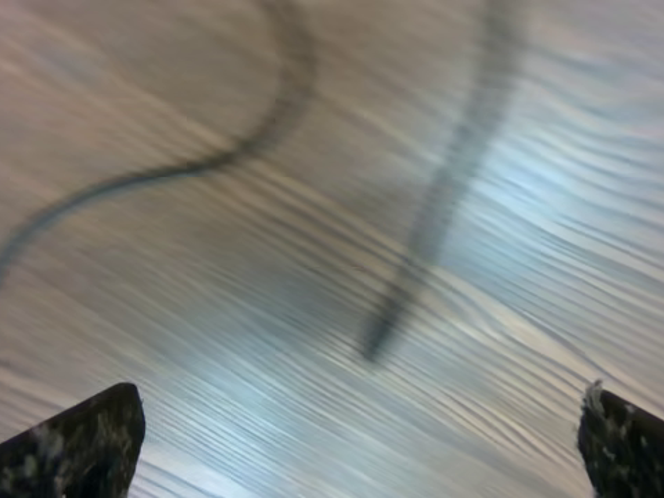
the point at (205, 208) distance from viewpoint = 22.1 centimetres
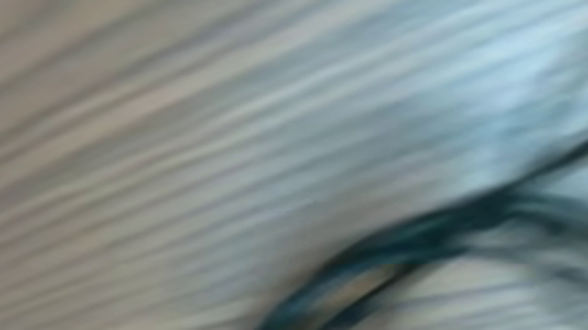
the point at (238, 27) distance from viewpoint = 24.2 centimetres
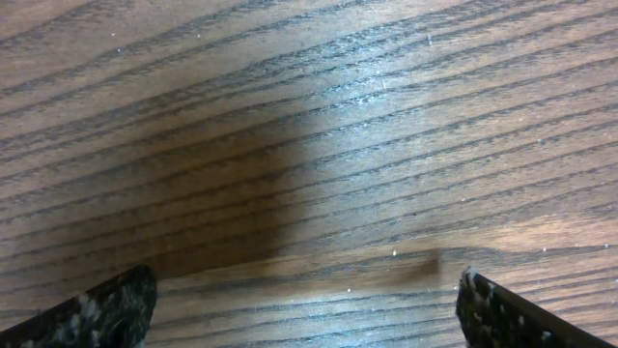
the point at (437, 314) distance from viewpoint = 10.9 centimetres
